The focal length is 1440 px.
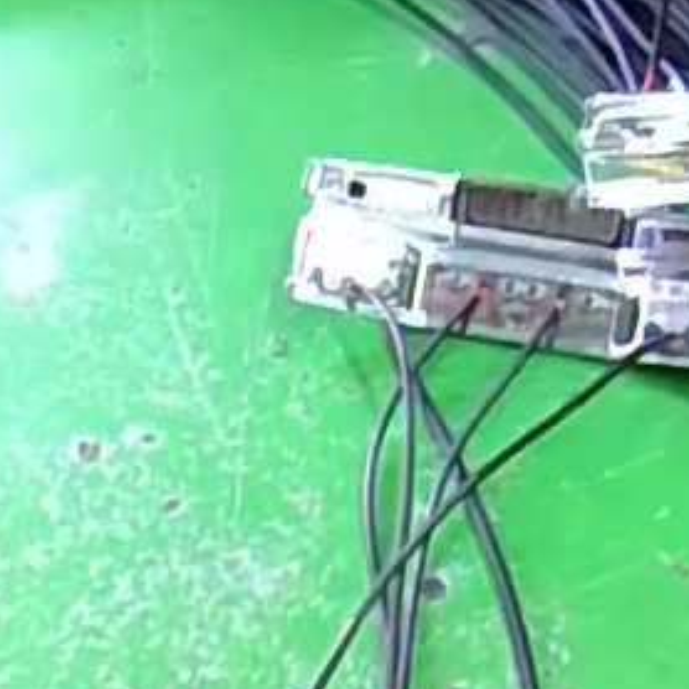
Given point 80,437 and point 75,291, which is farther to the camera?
point 75,291

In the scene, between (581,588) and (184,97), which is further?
(184,97)

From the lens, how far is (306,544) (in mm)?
275

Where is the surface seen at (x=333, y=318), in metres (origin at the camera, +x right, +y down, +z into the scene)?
(-0.002, -0.006, 0.305)

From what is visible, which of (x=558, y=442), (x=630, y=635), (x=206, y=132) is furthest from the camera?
(x=206, y=132)

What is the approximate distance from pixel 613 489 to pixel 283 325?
79 mm

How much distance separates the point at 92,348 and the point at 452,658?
108mm

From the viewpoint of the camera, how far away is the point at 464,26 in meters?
0.382

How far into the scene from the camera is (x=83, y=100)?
37.6cm

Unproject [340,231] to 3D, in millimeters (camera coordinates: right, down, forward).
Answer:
(-1, -24, 310)

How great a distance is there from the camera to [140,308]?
0.319 metres

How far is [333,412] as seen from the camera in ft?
0.963

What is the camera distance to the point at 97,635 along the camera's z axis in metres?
0.267

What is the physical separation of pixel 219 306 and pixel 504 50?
0.114m

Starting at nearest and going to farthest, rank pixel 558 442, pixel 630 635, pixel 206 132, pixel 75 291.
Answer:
pixel 630 635 < pixel 558 442 < pixel 75 291 < pixel 206 132

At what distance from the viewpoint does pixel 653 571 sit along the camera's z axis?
263 mm

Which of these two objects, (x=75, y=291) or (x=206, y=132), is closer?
(x=75, y=291)

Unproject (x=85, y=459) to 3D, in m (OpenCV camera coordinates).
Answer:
(-0.052, 0.023, 0.293)

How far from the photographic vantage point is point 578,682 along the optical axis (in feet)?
0.815

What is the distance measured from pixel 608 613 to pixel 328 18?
194mm

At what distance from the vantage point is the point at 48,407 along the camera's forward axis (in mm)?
304

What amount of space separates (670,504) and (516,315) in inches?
2.06

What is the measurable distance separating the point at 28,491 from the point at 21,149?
0.112 m
